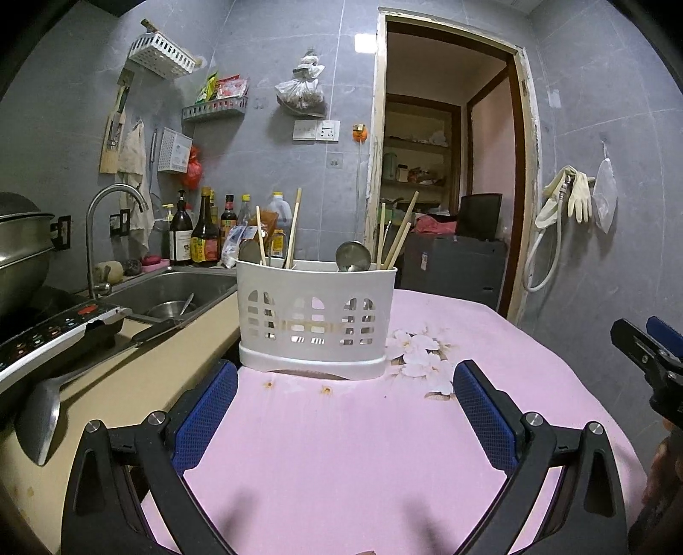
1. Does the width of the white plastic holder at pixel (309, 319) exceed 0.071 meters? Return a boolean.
true
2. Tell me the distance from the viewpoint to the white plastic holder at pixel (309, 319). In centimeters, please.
approx. 28 centimeters
